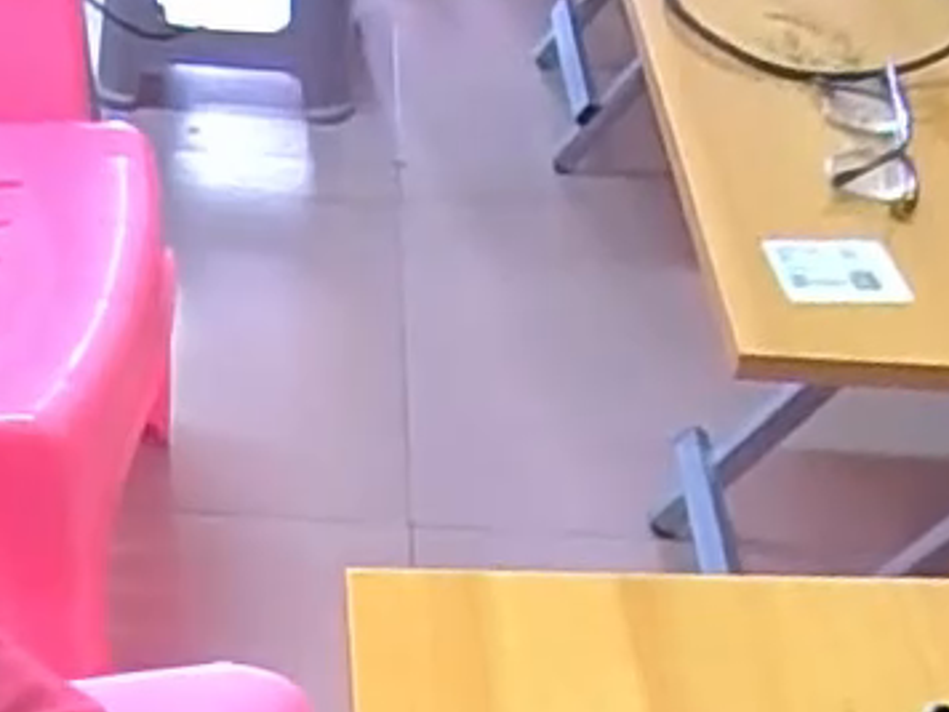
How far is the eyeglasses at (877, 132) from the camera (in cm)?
79.7
